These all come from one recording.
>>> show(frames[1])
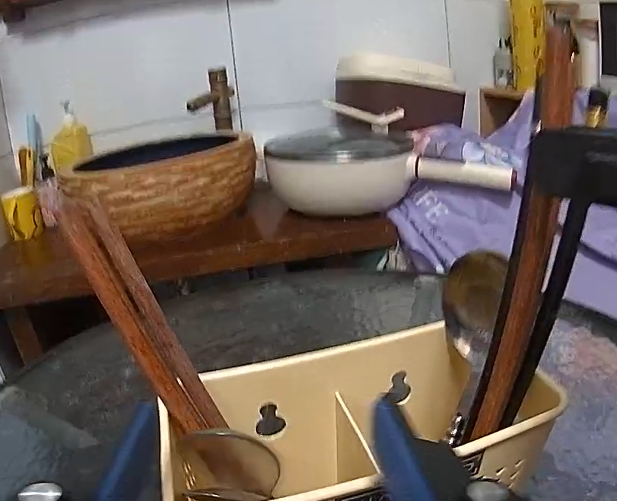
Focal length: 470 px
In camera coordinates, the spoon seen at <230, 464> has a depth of 7.0 in.
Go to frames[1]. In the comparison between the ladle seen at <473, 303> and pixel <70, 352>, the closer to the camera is the ladle seen at <473, 303>.
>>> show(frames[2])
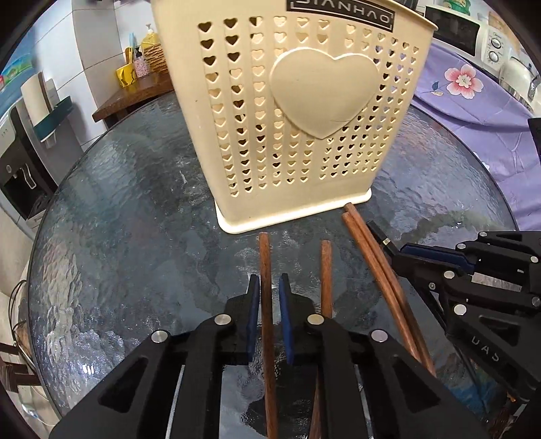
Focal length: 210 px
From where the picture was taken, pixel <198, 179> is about 7.5 in away.
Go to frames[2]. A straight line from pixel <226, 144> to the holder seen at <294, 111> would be 1.4 in long.
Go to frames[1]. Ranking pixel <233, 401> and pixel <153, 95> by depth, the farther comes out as pixel <153, 95>.
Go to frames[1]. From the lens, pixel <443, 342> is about 8.1 in away.
